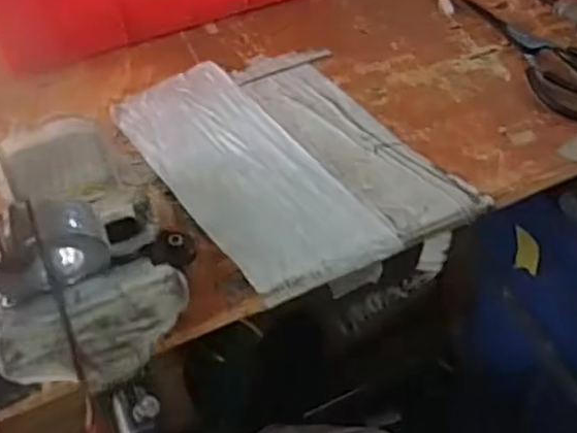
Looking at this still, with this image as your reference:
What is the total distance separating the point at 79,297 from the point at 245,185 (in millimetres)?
238

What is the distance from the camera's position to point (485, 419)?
1.125 m

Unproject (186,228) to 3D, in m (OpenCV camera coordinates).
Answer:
(-0.085, 0.008, 0.621)

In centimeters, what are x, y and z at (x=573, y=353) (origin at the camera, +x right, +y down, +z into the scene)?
(30.9, 14.6, 77.3)

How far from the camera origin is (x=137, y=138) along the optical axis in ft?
2.261

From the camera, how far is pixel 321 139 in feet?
2.197

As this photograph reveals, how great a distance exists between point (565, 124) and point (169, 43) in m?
0.430

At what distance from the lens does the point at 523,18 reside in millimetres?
777

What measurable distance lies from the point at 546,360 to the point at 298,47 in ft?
1.516

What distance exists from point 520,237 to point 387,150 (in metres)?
0.247

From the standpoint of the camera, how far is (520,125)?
66.4 cm

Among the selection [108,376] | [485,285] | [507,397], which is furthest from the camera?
[507,397]

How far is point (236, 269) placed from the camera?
1.937 ft

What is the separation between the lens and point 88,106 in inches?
28.09

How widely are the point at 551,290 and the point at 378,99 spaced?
287 mm

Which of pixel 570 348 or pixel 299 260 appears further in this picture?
pixel 570 348

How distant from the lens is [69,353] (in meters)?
0.426

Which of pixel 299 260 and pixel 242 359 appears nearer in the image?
pixel 299 260

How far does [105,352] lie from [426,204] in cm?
30.2

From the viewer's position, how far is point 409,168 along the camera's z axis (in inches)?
25.17

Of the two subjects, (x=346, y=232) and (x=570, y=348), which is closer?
(x=346, y=232)

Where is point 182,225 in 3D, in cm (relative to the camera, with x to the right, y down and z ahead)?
(-8.9, 0.5, 62.3)

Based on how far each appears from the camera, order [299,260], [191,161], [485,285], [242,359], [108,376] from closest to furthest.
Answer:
[108,376]
[299,260]
[191,161]
[485,285]
[242,359]
